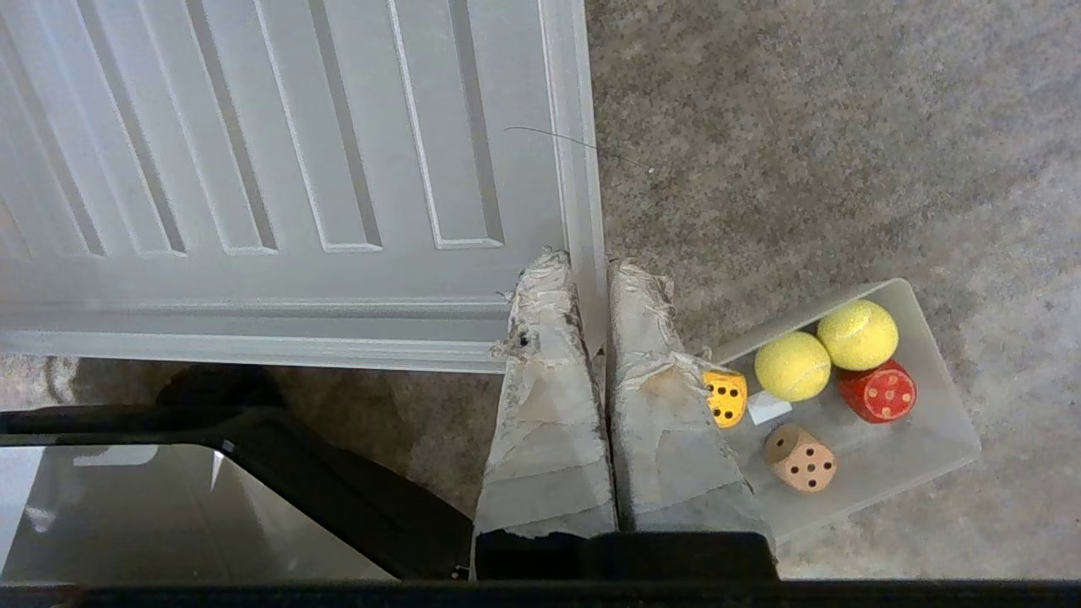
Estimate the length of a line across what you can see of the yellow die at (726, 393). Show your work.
Actual span: about 5.3 cm
Edge pixels: (722, 372), (733, 425)
Span in pixels = sqrt((733 - 722)^2 + (425 - 372)^2) = 54 px
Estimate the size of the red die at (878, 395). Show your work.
Actual span: about 5.3 cm
Edge pixels: (872, 369), (885, 423)
Span in pixels = sqrt((885 - 872)^2 + (423 - 369)^2) = 56 px
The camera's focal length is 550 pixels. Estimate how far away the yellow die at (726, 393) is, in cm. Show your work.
Depth = focal length * actual span / span in pixels = 550 * 5.3 / 54 = 54.0 cm
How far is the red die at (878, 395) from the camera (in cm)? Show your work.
Depth = focal length * actual span / span in pixels = 550 * 5.3 / 56 = 52.1 cm
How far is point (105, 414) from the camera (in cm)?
37.3
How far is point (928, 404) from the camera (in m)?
0.50
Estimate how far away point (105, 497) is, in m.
0.33
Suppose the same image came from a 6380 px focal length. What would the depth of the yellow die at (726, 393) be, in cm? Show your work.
Depth = focal length * actual span / span in pixels = 6380 * 5.3 / 54 = 626.2 cm
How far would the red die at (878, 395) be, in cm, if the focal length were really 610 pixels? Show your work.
Depth = focal length * actual span / span in pixels = 610 * 5.3 / 56 = 57.7 cm
